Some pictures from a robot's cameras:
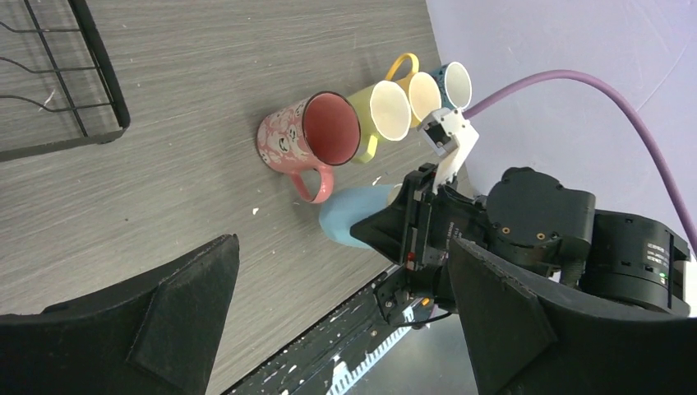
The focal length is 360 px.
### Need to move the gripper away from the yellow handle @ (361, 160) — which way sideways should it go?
left

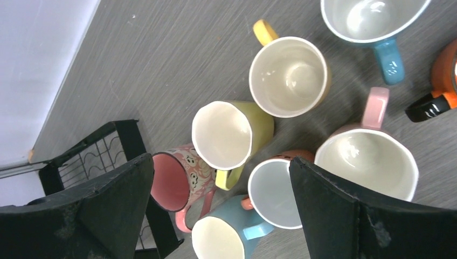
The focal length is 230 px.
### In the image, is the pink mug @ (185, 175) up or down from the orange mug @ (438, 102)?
down

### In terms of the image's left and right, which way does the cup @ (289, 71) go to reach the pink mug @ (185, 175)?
left

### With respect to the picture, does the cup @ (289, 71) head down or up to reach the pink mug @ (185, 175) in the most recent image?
down

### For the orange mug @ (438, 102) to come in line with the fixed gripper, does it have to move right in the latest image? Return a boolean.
false

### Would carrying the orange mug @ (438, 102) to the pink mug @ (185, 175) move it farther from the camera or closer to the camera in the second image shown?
farther

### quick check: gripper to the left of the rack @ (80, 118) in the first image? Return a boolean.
false

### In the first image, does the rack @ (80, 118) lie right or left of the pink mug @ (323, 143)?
left

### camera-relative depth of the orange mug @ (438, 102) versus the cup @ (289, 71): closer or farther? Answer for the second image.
closer

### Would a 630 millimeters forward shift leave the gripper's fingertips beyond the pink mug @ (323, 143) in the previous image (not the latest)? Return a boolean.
true

